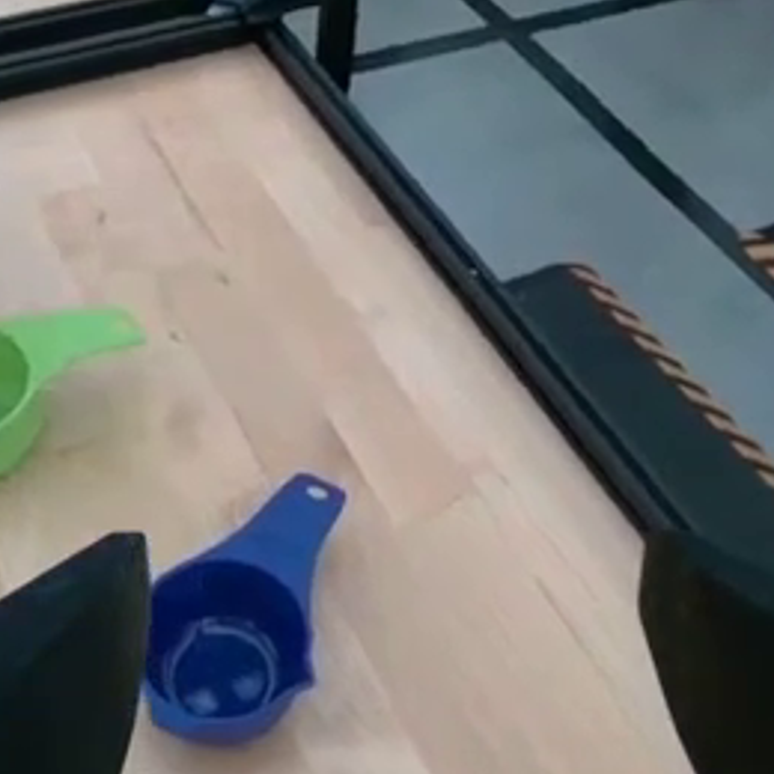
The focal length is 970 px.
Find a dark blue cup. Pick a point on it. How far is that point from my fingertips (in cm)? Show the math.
Where the fingertips would meet: at (391, 570), depth ≈ 10.9 cm
Dark blue cup: at (230, 632), depth ≈ 42.8 cm
Ahead = object depth - fingertip depth = 42.8 - 10.9 = 31.9 cm
Right of the fingertips ≈ -4.0 cm
Down from the fingertips ≈ 8.2 cm
Distance = √(ahead² + right² + down²) = √(31.9² + (-4.0)² + 8.2²) = 33.2 cm
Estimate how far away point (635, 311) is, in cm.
169.4
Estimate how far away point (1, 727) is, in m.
0.07
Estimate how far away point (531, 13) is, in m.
2.29
